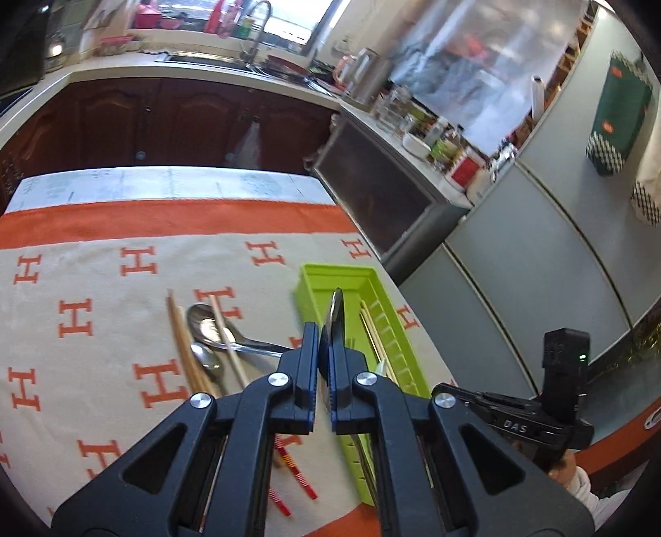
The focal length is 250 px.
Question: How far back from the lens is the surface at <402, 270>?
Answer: Maybe 85.3 cm.

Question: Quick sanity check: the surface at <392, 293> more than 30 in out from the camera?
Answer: No

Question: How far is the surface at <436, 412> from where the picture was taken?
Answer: Maybe 5.8 cm.

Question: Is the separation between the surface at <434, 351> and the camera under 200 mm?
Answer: No

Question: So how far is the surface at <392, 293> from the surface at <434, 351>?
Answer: That's roughly 12.5 cm.

